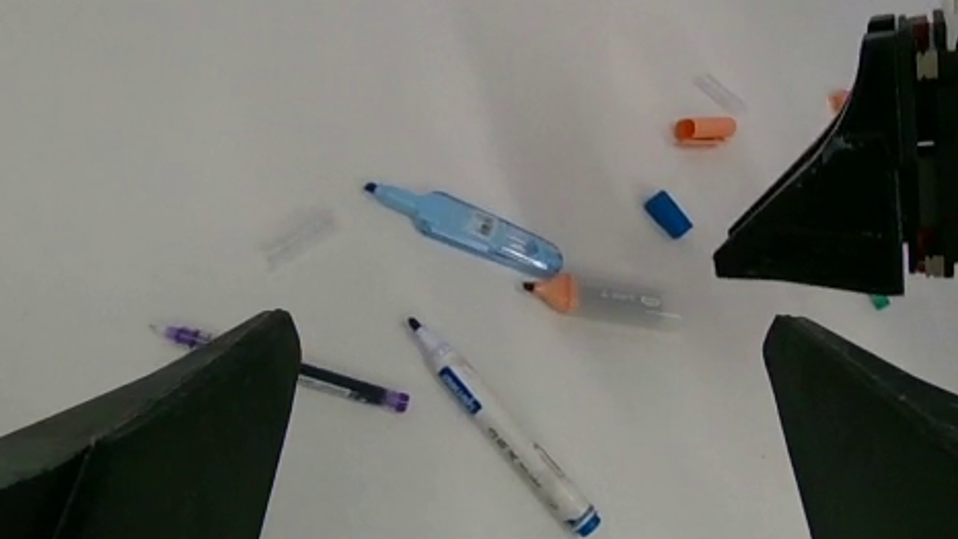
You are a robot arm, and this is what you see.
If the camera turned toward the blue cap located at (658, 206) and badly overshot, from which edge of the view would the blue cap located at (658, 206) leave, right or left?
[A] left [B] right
A
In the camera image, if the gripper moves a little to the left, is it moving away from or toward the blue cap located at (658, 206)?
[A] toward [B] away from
B
